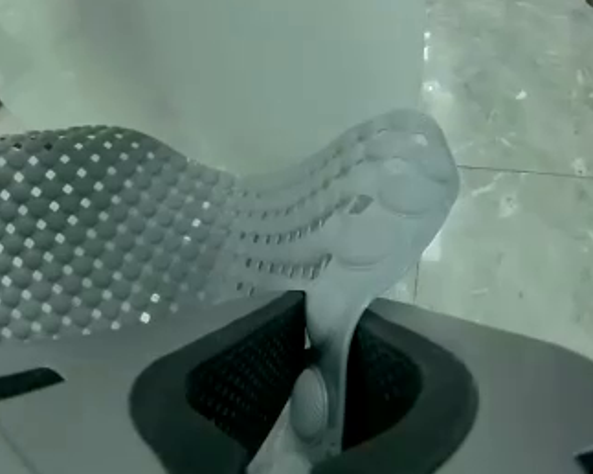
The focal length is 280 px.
**How far is the point at [485, 179] from me, looking through this camera?**
370mm

**How much farther away does the point at [445, 39] sit than the point at [500, 294]?**
240mm

**Tell me how far into the scene the point at [524, 214] sits, measured from the camera.**
332mm

**As seen in the photo, which lies farther from the camera: the point at [566, 122] or the point at [456, 81]?**
The point at [456, 81]

**What's the 3D distance the point at [485, 179] to the point at [500, 294]?**
178mm

**How far does the point at [555, 21] lie from the point of view of this shot?**
478mm

